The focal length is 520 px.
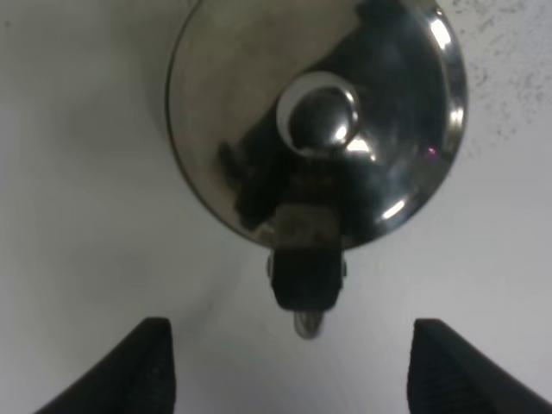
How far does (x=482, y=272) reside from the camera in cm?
23.5

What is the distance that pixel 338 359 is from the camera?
24.1cm

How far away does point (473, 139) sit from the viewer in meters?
0.223

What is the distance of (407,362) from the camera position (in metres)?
0.242

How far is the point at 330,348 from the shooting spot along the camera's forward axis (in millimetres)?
240

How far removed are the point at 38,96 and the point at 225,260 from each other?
0.101 metres

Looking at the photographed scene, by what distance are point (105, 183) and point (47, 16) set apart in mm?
68

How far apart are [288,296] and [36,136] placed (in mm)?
145

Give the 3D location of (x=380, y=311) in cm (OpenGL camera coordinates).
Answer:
(4.5, -4.6, -23.7)

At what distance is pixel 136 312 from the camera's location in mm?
232

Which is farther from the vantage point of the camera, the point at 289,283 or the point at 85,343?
the point at 85,343

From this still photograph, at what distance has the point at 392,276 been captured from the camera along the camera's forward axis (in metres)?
0.234

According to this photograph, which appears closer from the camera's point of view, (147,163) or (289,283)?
(289,283)

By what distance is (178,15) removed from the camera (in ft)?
0.676

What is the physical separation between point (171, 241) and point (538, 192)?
160 mm

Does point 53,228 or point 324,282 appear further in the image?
point 53,228

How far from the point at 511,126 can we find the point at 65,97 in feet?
0.605

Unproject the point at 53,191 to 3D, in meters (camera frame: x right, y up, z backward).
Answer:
(-0.095, 0.008, -0.220)

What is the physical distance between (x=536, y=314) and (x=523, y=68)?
10.9 centimetres

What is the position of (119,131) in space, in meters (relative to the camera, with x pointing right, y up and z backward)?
(-0.066, 0.032, -0.216)

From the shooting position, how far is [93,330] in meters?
0.233
